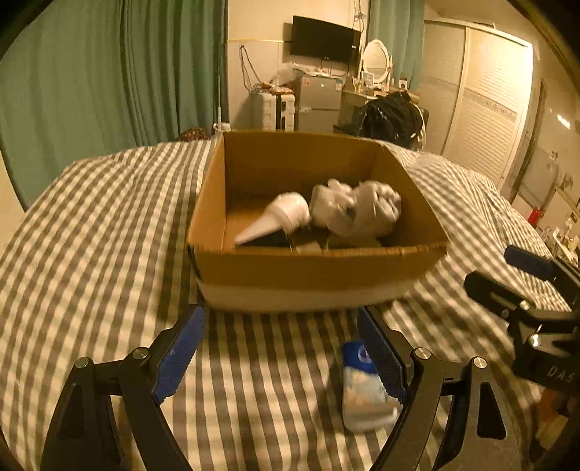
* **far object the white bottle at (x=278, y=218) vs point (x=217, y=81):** point (x=217, y=81)
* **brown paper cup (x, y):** brown paper cup not visible
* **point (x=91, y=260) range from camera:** 167 mm
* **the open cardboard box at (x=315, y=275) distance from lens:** 154 mm
